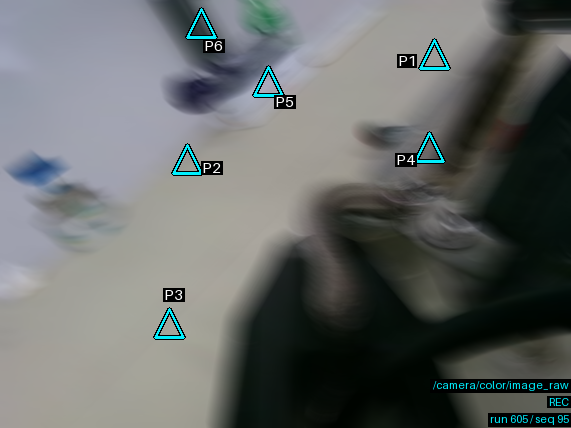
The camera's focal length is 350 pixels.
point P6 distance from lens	0.837 meters
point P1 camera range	0.384 meters
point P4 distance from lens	0.097 meters
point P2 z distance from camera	0.573 meters
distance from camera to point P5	0.552 meters
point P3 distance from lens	0.264 meters
